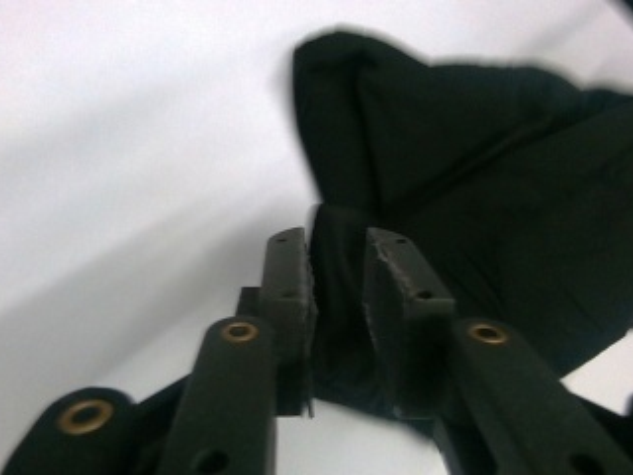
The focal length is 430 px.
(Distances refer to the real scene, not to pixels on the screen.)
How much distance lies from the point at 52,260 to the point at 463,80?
24.2cm

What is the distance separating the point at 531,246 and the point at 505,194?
0.104 feet

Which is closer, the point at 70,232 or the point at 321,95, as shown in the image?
the point at 70,232

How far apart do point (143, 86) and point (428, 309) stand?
18.3 centimetres

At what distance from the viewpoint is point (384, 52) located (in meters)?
0.255

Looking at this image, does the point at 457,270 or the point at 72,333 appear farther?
the point at 457,270

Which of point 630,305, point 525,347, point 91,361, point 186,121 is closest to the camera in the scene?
point 525,347

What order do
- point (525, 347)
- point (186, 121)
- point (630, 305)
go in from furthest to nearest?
point (630, 305)
point (186, 121)
point (525, 347)

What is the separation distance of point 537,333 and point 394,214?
10.0 cm

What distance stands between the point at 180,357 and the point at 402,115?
0.172 metres

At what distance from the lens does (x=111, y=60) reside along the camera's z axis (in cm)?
20.0

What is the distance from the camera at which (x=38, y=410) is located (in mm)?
142

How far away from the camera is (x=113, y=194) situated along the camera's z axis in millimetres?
177

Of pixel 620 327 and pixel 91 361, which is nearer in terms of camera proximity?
pixel 91 361

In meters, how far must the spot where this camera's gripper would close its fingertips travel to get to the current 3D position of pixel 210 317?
0.083

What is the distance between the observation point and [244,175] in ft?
0.671

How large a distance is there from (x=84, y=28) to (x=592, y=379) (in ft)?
1.069

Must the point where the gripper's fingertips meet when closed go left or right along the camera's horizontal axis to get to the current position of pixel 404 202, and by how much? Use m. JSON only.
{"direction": "right", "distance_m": 0.040}

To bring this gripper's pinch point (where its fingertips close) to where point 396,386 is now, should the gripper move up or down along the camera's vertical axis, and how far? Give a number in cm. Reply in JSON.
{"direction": "down", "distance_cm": 2.1}

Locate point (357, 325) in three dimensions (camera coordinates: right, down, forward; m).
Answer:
(0.017, 0.038, 0.189)

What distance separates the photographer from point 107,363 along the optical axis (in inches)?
6.11

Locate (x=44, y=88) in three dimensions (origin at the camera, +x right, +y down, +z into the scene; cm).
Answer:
(-11.9, -6.6, 18.2)

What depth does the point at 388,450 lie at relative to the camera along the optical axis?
0.185 m

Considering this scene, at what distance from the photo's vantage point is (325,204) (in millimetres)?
212

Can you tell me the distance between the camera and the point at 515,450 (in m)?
0.051

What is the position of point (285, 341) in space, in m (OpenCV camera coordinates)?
(-0.006, 0.019, 0.078)

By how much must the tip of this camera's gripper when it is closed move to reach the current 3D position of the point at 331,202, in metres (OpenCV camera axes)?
(0.002, -0.025, 0.101)
